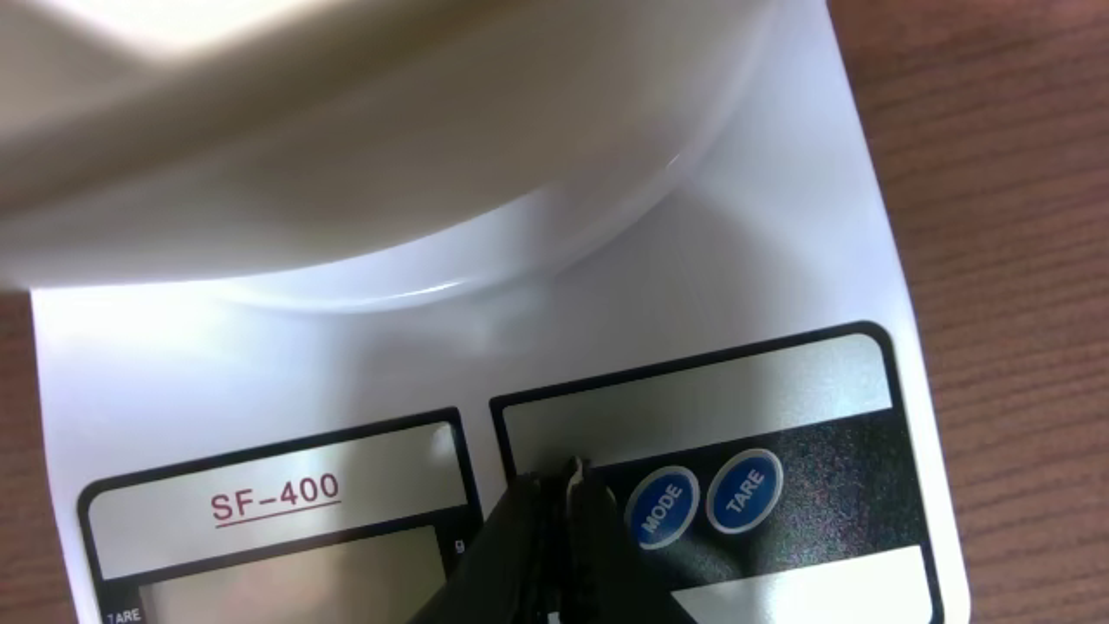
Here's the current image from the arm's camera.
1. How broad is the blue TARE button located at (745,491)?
11 millimetres
